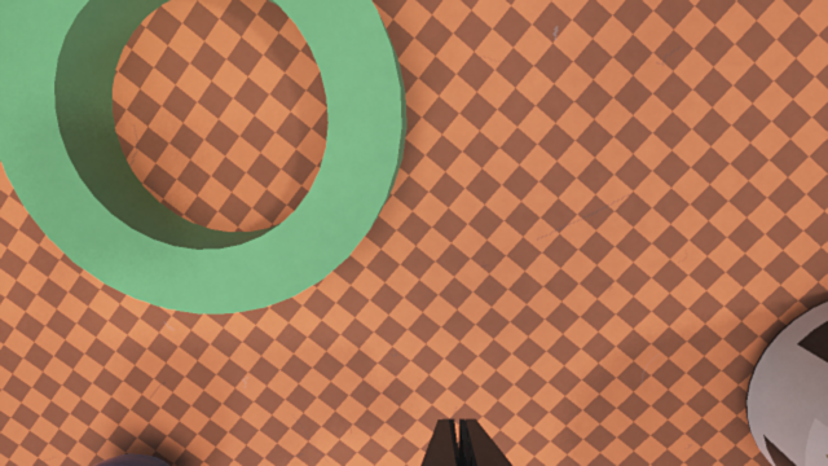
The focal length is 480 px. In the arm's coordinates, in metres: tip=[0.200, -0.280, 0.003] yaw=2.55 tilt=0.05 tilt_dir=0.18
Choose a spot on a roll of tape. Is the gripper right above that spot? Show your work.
Roll of tape: pixel (126, 219)
Going straight down, the gripper lands at: (449, 347)
Gap right in the picture ≈ -0.096 m
Gap up in the picture ≈ 0.050 m
Picture right, in the arm's axes = (cos(yaw), sin(yaw)) = (cos(2.55), sin(2.55)) = (-0.830, 0.558)
Picture up, in the arm's axes = (-sin(yaw), cos(yaw)) = (-0.558, -0.830)
Move = gap right × picture right + gap up × picture up = -0.096 × (-0.830, 0.558) + 0.050 × (-0.558, -0.830) = (0.052, -0.095) m
Goal = tip + move = (0.200, -0.280) + (0.052, -0.095) = (0.252, -0.375) m
Distance to move = √(0.052² + (-0.095)²) = 0.108 m
Lined up (within 0.02 m)? 0.108 ≥ 0.02, so no
